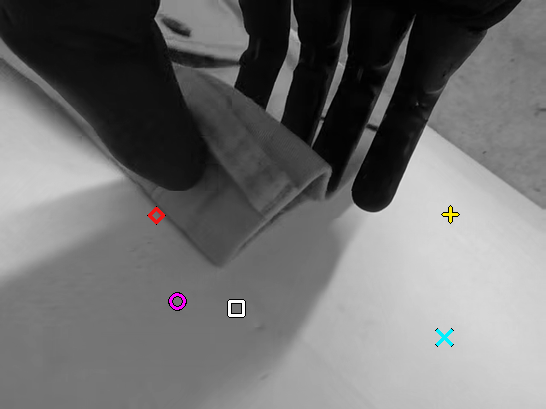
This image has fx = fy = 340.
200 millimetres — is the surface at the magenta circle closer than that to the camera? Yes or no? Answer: yes
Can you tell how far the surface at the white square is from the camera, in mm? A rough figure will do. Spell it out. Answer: one hundred fourteen millimetres
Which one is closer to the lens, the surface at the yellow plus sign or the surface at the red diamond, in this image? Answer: the surface at the red diamond
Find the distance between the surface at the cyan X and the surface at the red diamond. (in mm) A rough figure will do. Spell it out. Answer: one hundred forty-one millimetres
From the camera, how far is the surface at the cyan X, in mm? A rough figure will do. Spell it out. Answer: one hundred fifty-six millimetres
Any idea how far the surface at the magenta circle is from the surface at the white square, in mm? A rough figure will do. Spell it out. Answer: twenty millimetres
